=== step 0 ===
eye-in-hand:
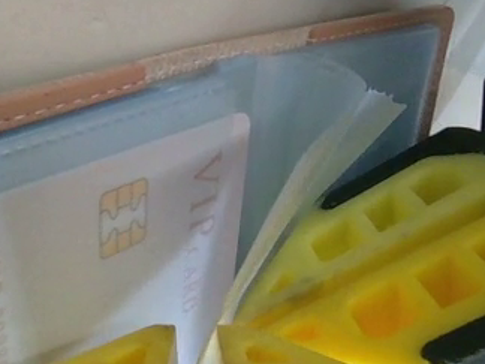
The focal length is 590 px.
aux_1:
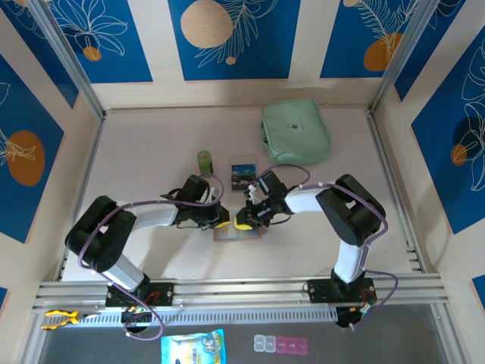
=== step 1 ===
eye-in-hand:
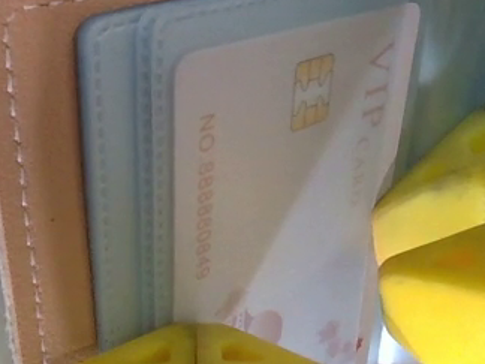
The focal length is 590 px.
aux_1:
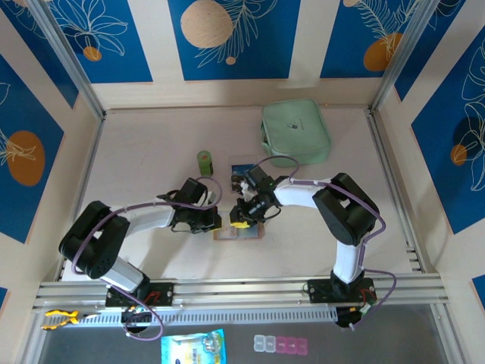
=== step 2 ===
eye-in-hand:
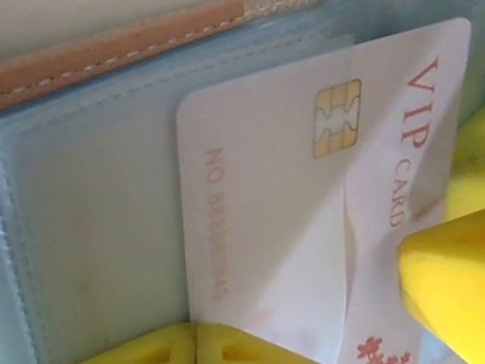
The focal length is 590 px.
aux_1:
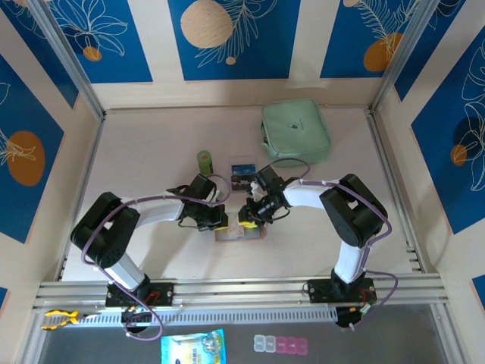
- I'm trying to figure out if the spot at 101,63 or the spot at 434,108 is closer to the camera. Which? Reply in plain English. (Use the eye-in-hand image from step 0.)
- It looks like the spot at 101,63 is nearer.
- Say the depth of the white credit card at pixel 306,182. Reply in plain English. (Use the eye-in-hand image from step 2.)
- About 9.4 cm from the camera.
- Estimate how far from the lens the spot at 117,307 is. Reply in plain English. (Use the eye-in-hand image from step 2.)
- 8.4 cm.
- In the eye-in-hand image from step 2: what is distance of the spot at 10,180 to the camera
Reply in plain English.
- It's 6.6 cm away.
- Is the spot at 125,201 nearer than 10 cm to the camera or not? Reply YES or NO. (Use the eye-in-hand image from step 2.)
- YES
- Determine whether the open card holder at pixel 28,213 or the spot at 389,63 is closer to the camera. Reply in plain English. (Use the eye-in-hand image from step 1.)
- Pretty sure it's the open card holder at pixel 28,213.
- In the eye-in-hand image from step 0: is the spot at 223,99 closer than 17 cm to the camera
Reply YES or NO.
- YES
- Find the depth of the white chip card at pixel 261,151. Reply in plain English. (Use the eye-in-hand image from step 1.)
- Roughly 9.3 cm.
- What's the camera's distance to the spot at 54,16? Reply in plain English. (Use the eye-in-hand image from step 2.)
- The camera is 6.5 cm from the spot at 54,16.
